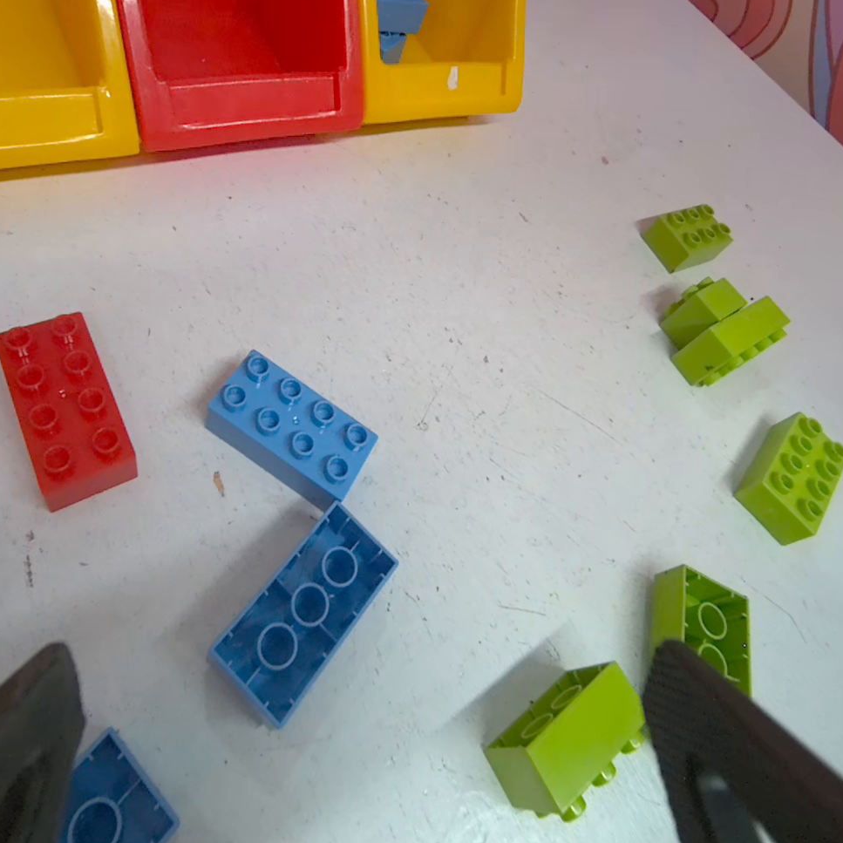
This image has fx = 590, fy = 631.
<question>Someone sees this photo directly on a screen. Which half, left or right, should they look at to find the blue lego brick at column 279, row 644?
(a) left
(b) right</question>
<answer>(a)</answer>
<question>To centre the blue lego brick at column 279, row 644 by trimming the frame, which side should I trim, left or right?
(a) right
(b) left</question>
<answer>(a)</answer>
